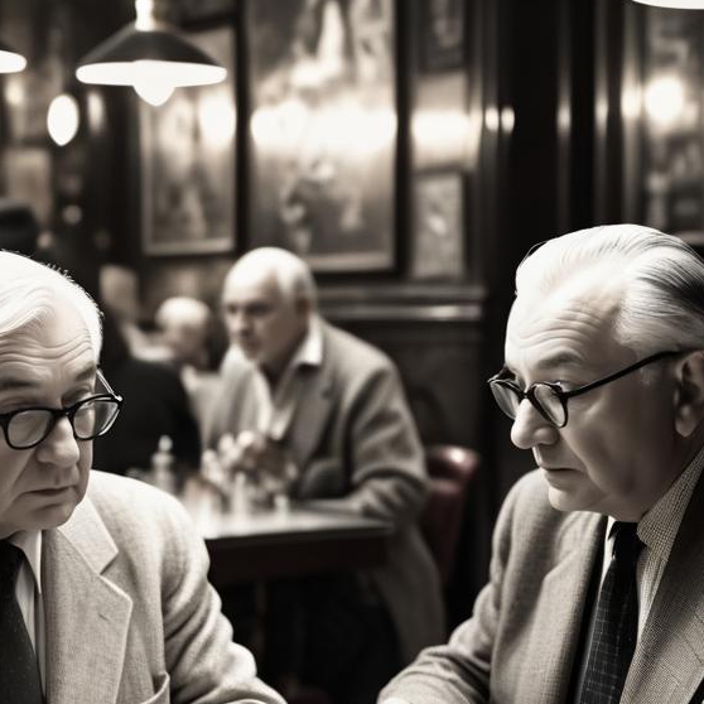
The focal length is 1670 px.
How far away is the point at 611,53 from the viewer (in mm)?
7939

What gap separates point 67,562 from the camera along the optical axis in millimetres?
2636

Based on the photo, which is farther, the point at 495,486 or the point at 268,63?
the point at 268,63

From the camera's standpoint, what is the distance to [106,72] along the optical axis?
530 cm

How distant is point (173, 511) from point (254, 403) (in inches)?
139

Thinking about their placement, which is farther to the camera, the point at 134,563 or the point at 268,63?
the point at 268,63

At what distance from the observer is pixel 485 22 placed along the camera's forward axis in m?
7.94

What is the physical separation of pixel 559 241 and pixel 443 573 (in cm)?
377

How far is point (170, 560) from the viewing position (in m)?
2.81

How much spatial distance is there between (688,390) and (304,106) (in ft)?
24.3

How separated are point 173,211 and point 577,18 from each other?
433 centimetres

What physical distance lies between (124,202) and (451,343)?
196 inches

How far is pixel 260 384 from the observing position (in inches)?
249

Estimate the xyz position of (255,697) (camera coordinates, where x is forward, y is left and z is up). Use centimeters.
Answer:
(274, 16, -57)

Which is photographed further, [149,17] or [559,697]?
[149,17]

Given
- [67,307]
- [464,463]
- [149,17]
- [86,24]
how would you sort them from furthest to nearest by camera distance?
[86,24]
[464,463]
[149,17]
[67,307]

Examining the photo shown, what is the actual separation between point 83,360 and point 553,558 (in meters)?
0.84

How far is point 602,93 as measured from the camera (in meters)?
7.99

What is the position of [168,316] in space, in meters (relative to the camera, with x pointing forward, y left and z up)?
(9.66, 1.06, 0.21)

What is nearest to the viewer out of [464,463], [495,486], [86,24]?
[464,463]

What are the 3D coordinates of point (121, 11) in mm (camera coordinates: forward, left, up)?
(12524, 1712, 2519)

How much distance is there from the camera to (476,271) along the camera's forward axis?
26.3 feet

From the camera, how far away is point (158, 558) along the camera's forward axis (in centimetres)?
277
